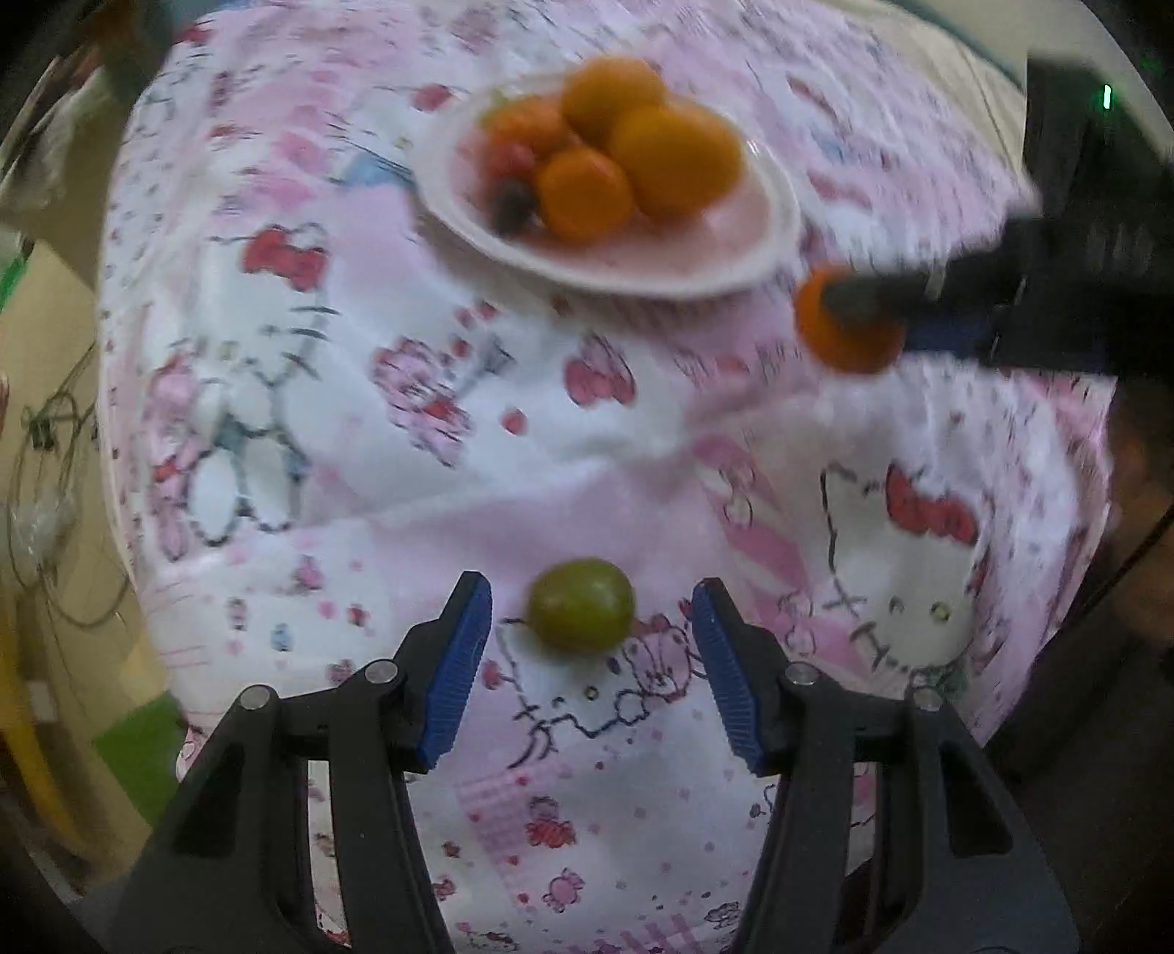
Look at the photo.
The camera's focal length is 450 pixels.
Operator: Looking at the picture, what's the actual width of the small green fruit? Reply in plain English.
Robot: In reality, the small green fruit is 32 millimetres wide.
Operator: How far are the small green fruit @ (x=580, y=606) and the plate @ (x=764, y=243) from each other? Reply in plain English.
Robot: The real-world distance between the small green fruit and the plate is approximately 184 millimetres.
